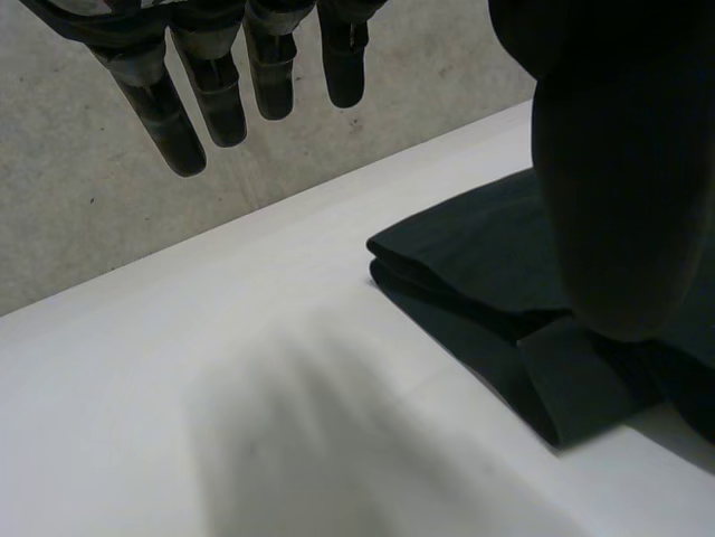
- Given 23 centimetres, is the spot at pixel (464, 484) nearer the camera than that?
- Yes
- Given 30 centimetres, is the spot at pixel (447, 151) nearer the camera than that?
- No
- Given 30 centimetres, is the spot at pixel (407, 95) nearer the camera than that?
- No
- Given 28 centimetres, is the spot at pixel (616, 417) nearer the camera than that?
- Yes
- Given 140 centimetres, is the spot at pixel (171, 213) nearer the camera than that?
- Yes
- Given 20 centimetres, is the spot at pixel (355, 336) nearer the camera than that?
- No
